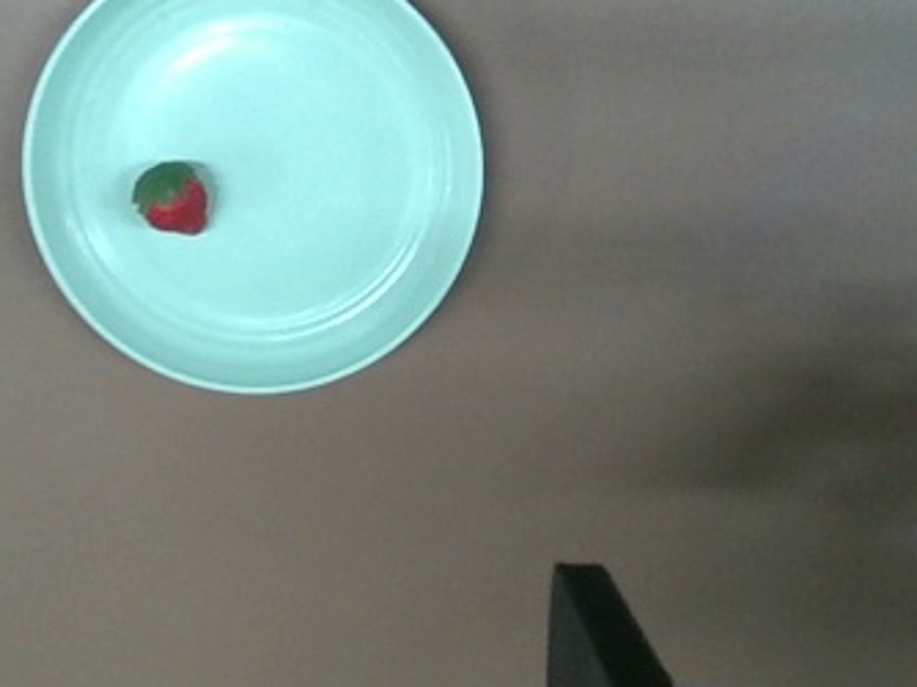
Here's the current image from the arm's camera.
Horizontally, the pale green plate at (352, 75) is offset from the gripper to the right.
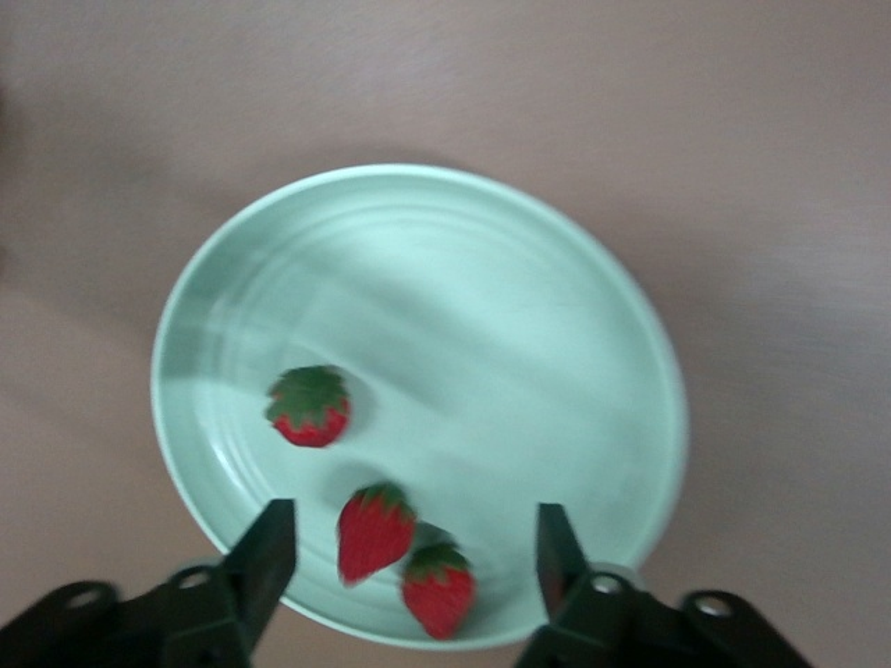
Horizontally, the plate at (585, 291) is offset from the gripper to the right.
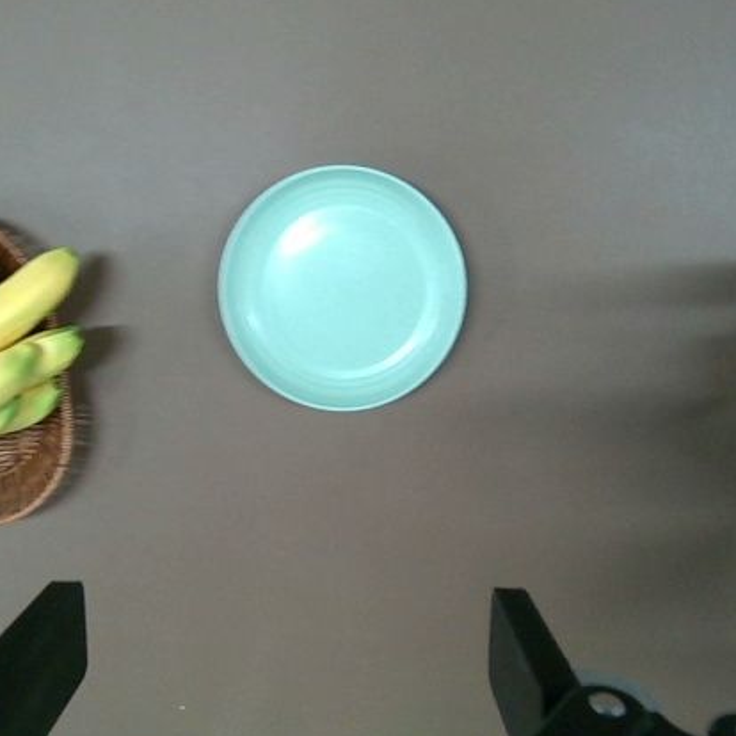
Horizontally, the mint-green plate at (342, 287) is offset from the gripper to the right.
